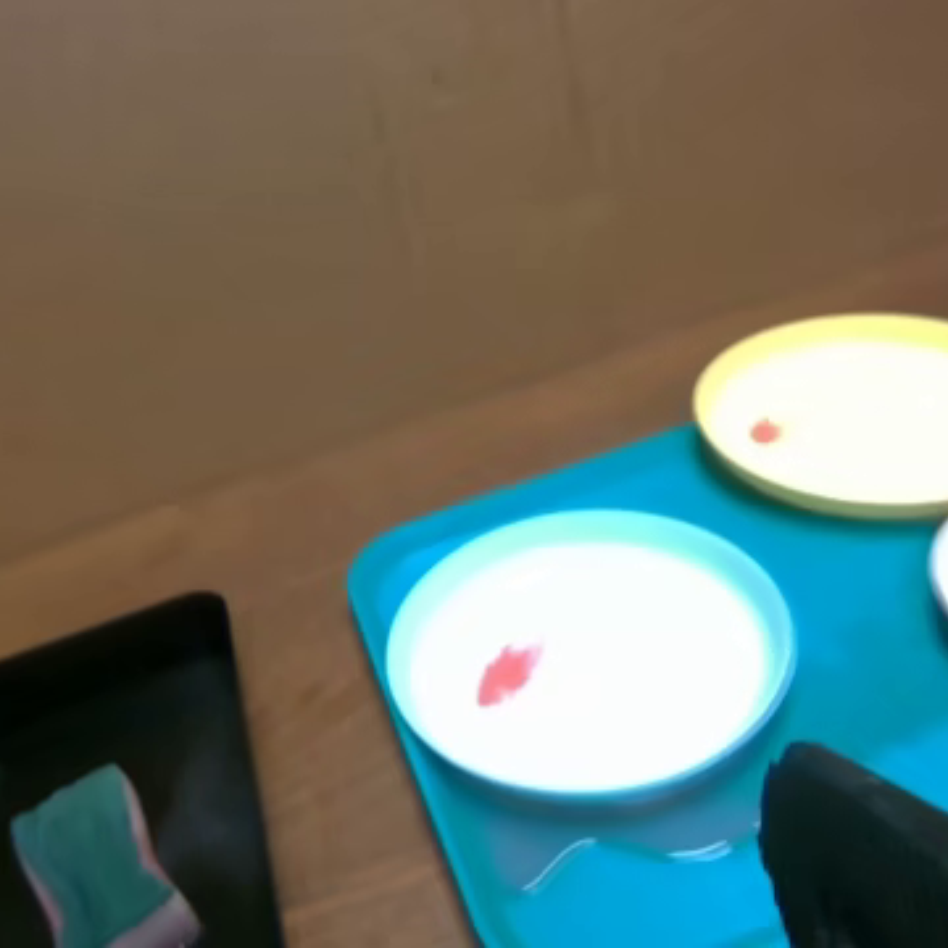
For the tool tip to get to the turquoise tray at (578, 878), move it 88 mm to the right, 209 mm down and 154 mm forward.
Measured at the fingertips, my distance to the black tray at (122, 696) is 418 mm.
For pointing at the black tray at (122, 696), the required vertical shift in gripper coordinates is down.
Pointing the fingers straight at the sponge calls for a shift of 92 mm to the left and 230 mm down.
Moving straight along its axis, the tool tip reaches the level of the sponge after 156 mm.
